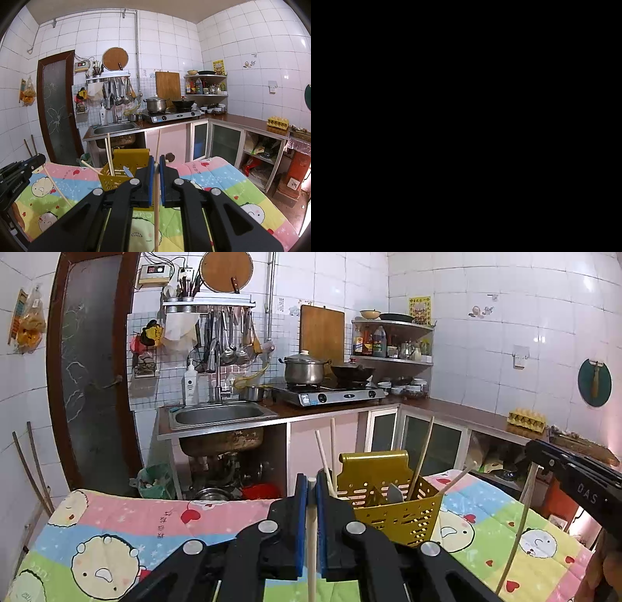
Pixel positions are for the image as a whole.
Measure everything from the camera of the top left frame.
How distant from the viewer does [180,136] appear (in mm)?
1437

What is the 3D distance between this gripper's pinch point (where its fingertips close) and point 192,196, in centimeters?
7.0

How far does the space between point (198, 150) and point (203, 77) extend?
1.19m

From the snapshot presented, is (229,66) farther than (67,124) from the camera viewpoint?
Yes

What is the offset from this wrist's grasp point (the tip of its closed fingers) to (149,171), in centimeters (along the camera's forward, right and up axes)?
(-3.9, -0.6, 0.2)

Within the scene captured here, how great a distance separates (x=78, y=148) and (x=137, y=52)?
163.2 cm

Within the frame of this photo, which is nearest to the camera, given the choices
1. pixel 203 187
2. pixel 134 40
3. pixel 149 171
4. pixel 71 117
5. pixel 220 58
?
pixel 149 171

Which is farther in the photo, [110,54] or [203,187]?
[110,54]

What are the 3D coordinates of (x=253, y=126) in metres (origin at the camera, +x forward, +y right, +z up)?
(0.967, 1.041, 0.011)

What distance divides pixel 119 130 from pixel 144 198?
1.19m

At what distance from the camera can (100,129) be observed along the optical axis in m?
1.26

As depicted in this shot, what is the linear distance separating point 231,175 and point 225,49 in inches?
81.53

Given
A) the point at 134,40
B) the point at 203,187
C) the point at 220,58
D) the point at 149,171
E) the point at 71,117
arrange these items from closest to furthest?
1. the point at 149,171
2. the point at 203,187
3. the point at 71,117
4. the point at 134,40
5. the point at 220,58

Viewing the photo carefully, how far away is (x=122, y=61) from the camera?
1435mm

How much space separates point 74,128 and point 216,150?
6.516 ft

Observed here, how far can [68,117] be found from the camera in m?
1.30

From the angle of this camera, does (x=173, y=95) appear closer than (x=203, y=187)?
No

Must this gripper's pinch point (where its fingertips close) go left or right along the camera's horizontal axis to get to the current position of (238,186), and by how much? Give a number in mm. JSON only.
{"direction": "right", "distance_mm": 271}

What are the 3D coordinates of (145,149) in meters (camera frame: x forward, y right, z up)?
(0.327, -0.028, -0.063)

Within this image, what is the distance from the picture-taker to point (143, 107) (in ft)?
5.54

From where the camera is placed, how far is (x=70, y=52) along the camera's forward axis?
3.590 feet

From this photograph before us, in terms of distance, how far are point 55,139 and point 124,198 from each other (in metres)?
1.90

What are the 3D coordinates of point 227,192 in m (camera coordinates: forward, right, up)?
(0.287, 0.226, -0.205)

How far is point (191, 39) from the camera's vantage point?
71.53 inches

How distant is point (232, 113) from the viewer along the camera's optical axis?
1671mm

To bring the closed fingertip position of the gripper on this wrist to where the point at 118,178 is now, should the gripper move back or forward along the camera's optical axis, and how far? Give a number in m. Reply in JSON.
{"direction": "forward", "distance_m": 0.128}

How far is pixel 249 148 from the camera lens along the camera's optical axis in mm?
1036
